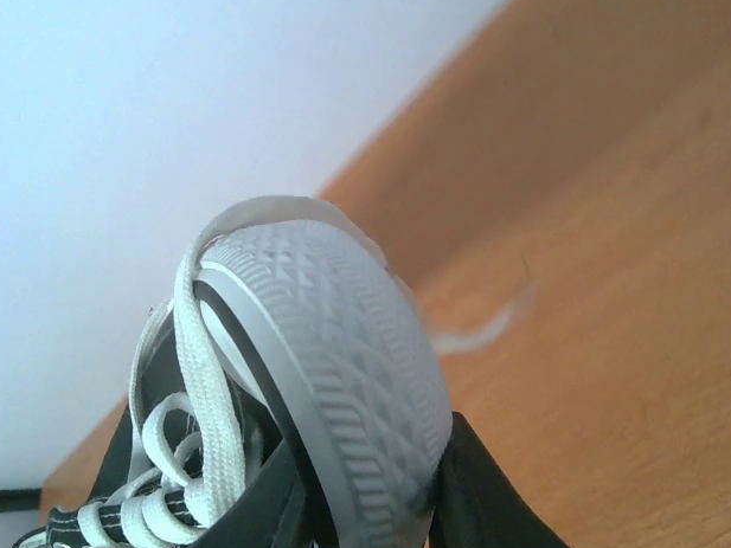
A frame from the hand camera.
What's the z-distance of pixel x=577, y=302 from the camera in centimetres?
25.4cm
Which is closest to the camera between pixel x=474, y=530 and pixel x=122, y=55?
pixel x=474, y=530
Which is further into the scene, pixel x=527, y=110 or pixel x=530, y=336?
pixel x=527, y=110
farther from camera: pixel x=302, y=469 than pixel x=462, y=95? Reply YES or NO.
NO
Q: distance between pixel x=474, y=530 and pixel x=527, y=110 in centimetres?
30.9cm
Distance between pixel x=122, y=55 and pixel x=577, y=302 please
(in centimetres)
34.0cm
